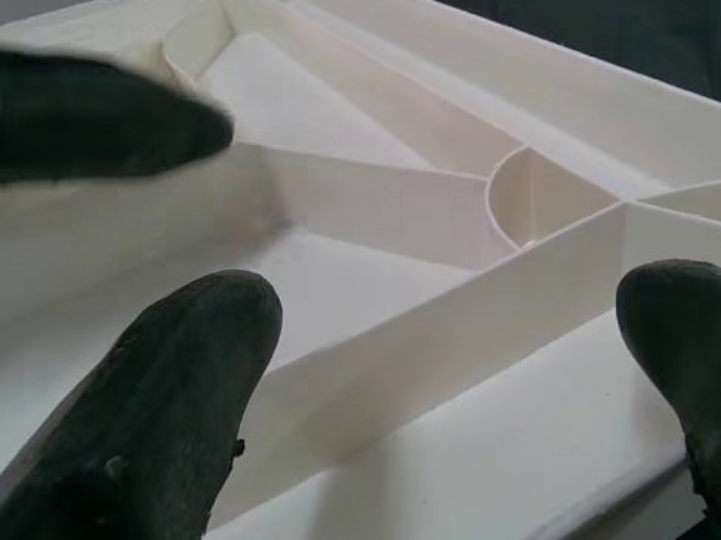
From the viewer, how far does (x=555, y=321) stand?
0.425 ft

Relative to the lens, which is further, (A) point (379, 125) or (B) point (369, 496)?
(A) point (379, 125)

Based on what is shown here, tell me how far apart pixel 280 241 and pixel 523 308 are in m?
0.099

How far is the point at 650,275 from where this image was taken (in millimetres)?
90

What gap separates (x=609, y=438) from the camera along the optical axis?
11.2 cm

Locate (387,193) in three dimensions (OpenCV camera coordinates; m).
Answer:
(0.008, -0.022, 0.174)

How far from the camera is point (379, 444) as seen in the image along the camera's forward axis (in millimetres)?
126

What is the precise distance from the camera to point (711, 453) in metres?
0.074

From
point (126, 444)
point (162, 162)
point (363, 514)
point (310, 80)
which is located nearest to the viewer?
point (126, 444)

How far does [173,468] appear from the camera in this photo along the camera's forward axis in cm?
6.7

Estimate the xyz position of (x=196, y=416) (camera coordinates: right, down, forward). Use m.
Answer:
(-0.019, 0.017, 0.072)

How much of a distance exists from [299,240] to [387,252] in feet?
0.109

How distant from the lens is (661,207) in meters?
0.125

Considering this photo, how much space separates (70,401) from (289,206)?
142mm

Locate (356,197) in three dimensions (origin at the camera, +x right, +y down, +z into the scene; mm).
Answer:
(-1, -22, 183)

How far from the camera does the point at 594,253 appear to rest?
127 mm

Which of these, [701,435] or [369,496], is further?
[369,496]

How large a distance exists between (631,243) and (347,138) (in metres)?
0.130

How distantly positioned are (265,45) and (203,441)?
0.992 feet

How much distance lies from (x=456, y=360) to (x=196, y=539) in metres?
0.066

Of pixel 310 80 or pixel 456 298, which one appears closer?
pixel 456 298

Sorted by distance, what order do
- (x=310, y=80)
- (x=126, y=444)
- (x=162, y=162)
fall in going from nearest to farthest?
(x=126, y=444) < (x=162, y=162) < (x=310, y=80)

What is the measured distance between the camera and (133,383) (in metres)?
0.066
